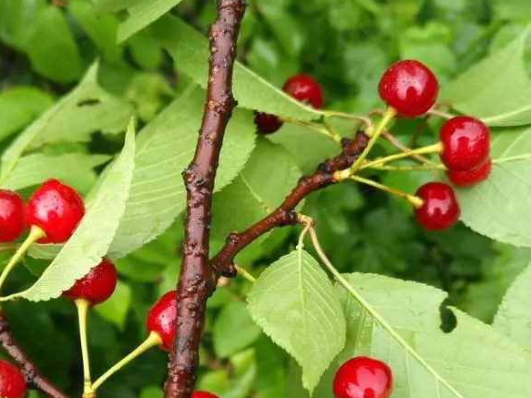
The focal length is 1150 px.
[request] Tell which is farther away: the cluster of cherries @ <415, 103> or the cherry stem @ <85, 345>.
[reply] cluster of cherries
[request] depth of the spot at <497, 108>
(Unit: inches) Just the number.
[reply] 9.9
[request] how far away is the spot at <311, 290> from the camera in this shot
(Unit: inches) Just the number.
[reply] 8.2
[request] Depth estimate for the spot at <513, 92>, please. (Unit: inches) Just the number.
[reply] 9.9
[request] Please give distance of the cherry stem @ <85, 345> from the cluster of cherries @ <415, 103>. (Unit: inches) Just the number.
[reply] 3.3
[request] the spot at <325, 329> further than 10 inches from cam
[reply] No.
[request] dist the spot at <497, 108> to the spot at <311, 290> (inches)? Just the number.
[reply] 2.9
